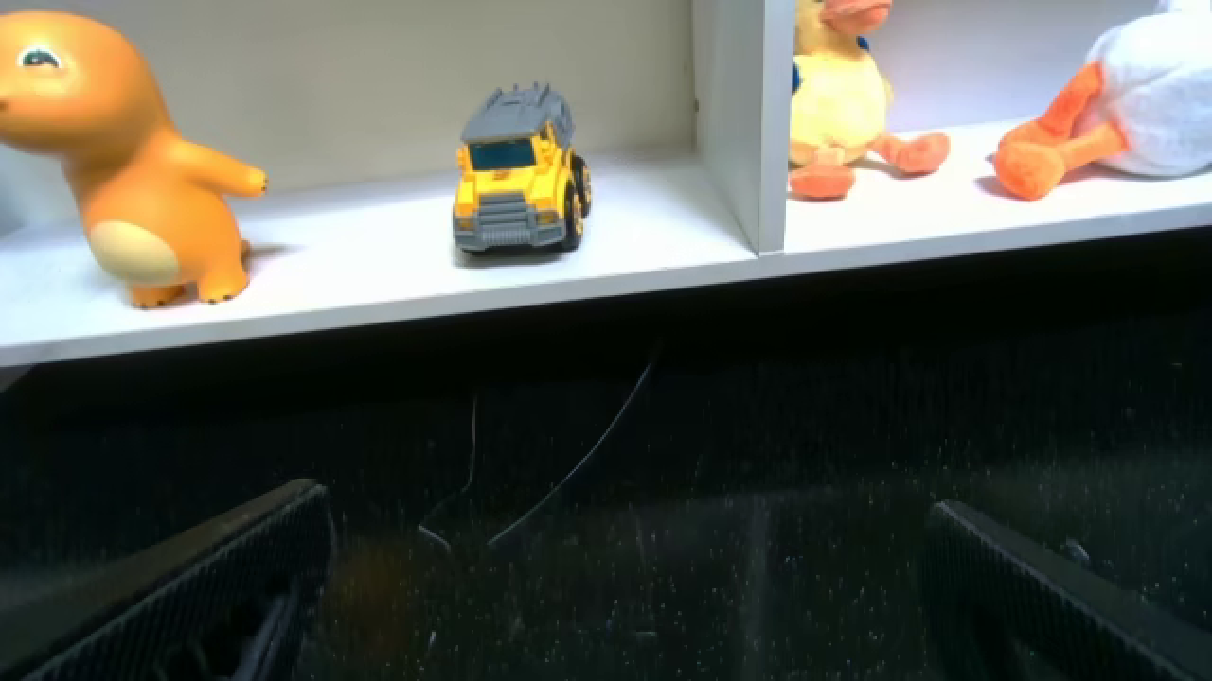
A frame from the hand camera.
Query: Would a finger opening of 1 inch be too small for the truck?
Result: Yes.
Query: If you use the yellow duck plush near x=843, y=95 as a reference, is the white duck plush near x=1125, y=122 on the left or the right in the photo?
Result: right
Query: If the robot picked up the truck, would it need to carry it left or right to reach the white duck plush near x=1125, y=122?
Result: right
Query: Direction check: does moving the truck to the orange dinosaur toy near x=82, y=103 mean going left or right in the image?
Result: left
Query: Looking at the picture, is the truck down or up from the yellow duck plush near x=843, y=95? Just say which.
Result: down
